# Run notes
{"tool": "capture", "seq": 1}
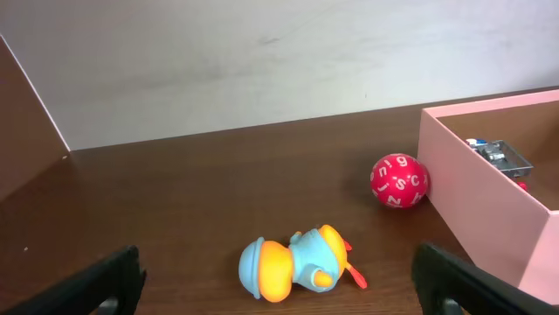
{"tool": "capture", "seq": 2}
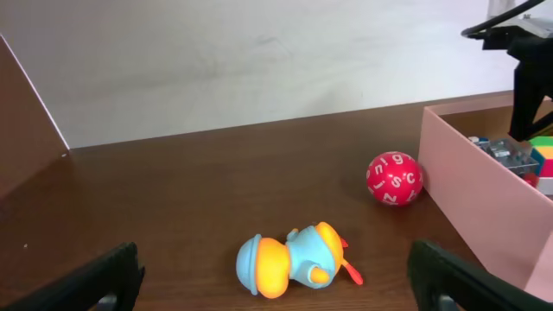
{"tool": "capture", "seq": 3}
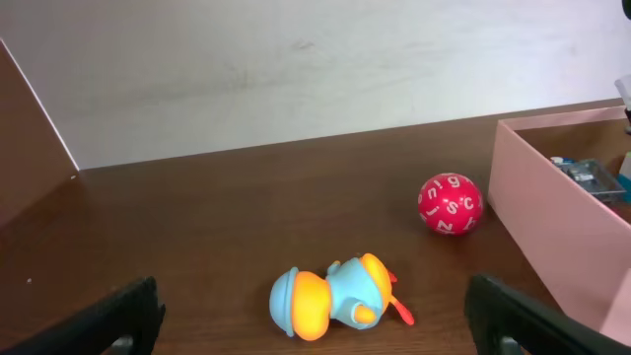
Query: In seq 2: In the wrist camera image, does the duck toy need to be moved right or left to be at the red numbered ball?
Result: Right
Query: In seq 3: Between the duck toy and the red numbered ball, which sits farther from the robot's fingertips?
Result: The red numbered ball
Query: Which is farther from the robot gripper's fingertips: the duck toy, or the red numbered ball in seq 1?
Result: The red numbered ball
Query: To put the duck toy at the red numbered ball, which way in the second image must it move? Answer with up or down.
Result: Up
